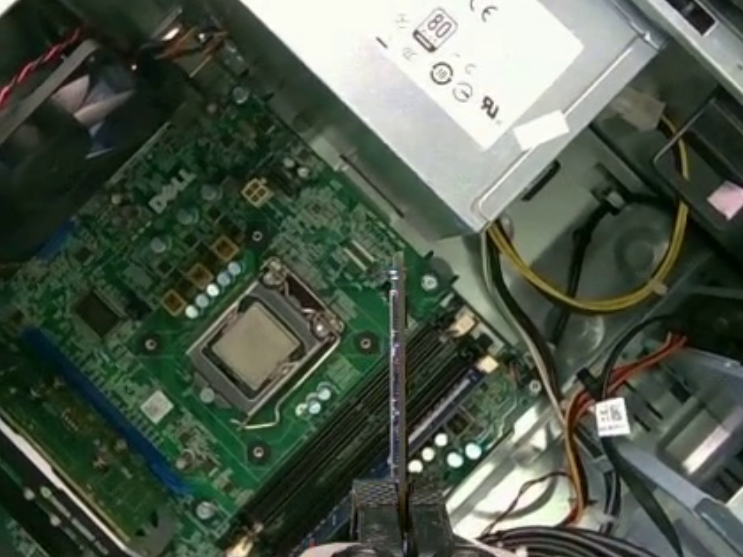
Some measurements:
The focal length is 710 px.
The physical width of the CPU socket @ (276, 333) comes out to 6.7 centimetres.
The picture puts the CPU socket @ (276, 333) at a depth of 34.0 centimetres.
